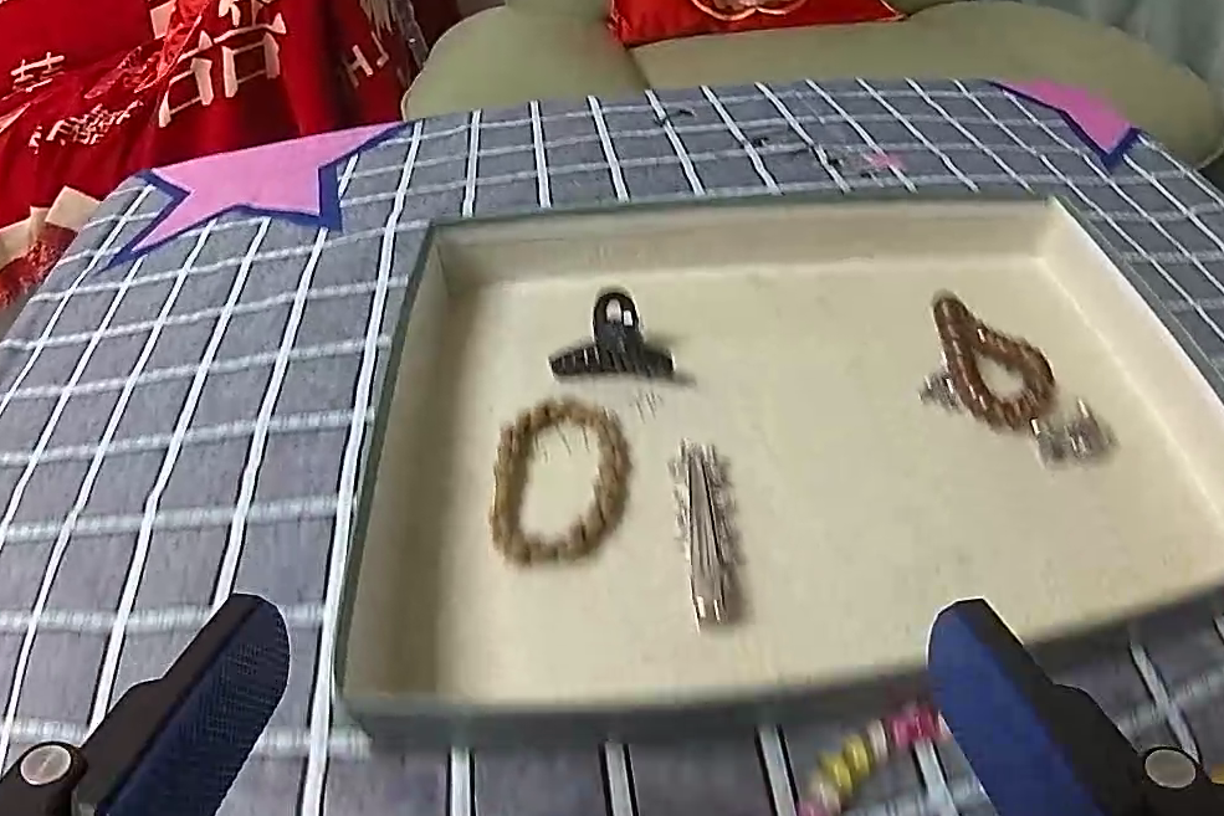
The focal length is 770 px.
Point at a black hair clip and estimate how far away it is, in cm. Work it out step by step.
Position in the image: (619, 353)
Opposite edges: (613, 375), (614, 289)
Apparent span = sqrt((614 - 613)^2 + (375 - 289)^2) = 86 px
Physical span ≈ 3.1 cm
Distance = focal length * physical span / apparent span = 770 * 3.1 / 86 = 27.8 cm
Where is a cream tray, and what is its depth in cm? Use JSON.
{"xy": [881, 509], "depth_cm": 22.6}
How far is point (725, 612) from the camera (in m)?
0.203
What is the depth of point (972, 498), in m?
0.226
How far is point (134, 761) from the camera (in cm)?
6.4
